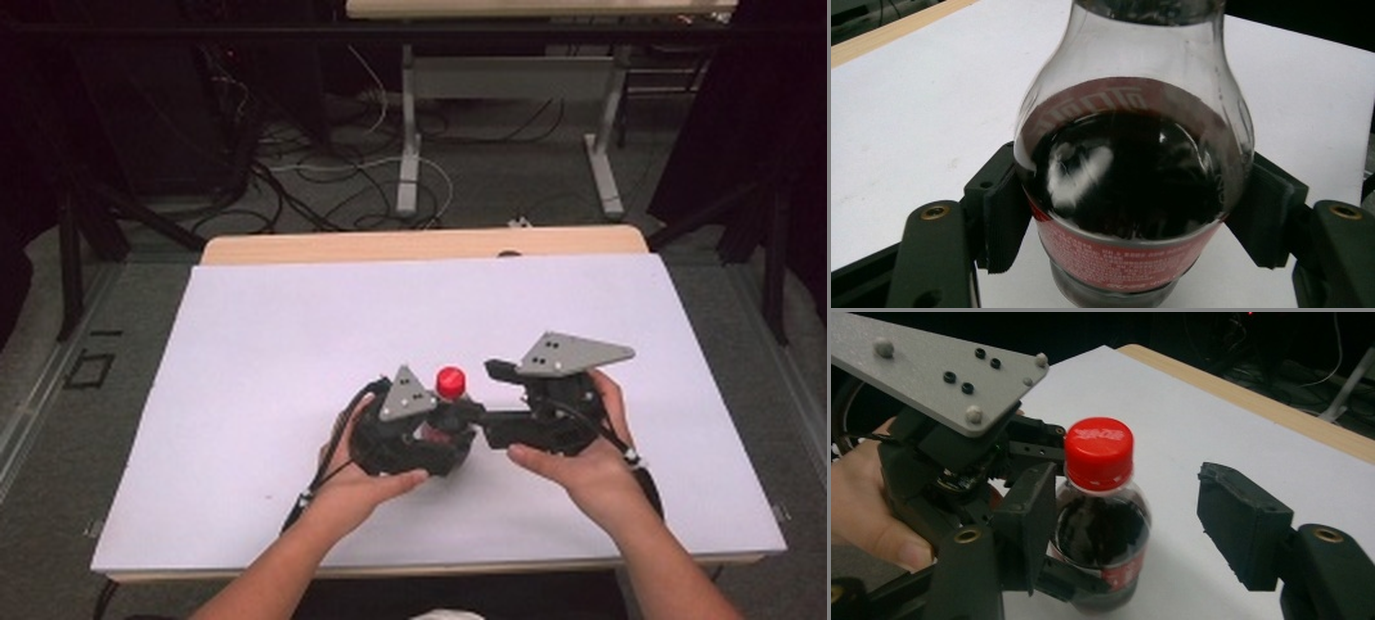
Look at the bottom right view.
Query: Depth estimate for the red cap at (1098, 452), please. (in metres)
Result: 0.111 metres
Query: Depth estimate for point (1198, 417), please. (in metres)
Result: 0.431 metres
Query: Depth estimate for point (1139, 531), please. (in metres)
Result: 0.145 metres
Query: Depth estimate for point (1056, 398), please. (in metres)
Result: 0.479 metres
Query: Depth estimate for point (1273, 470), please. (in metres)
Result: 0.351 metres
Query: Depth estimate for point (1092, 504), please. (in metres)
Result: 0.130 metres
